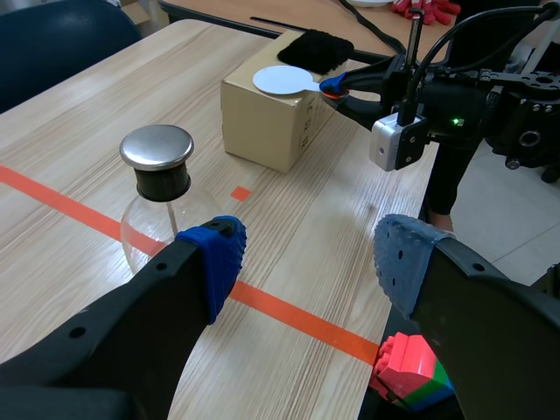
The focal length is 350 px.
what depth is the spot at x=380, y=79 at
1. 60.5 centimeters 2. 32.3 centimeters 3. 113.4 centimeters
2. 32.3 centimeters
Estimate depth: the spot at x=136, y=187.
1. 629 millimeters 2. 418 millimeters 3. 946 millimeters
2. 418 millimeters
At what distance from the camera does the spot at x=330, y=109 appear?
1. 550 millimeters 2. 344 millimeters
1. 550 millimeters
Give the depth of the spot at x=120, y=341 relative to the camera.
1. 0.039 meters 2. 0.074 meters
2. 0.074 meters
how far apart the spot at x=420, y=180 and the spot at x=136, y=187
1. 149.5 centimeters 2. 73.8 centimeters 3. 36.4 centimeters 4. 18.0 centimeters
3. 36.4 centimeters
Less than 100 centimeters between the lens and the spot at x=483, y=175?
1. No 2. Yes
1. No
